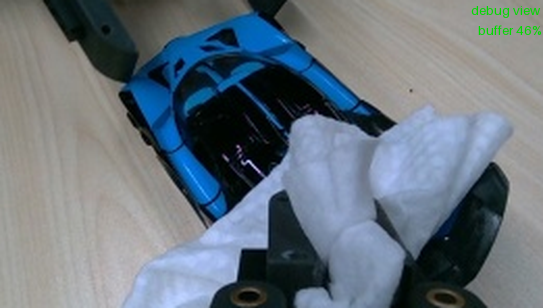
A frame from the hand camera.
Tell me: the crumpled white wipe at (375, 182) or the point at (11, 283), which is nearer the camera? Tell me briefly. The crumpled white wipe at (375, 182) is closer.
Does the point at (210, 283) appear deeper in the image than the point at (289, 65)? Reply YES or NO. NO
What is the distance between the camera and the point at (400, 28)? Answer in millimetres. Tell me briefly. About 205 mm from the camera.
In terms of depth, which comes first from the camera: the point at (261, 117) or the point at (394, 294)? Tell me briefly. That would be the point at (394, 294).
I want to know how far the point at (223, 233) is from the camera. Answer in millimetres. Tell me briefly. 96 mm, roughly.
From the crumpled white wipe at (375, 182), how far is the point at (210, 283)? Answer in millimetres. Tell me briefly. I'd say 38 mm.
